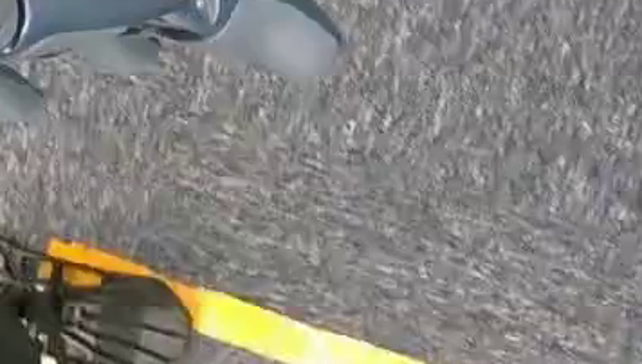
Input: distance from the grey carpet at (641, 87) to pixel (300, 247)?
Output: approx 198 millimeters
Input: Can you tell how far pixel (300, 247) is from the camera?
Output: The camera is 494 millimeters from pixel (300, 247).
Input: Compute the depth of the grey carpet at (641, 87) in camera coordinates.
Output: Roughly 451 millimeters from the viewpoint.
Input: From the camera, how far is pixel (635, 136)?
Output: Estimated at 455 millimeters.
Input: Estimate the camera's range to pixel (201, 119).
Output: Maybe 491 millimeters.
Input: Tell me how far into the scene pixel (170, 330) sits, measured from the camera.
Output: Somewhere near 509 millimeters.
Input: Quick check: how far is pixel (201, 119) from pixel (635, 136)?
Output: I get 237 millimeters.
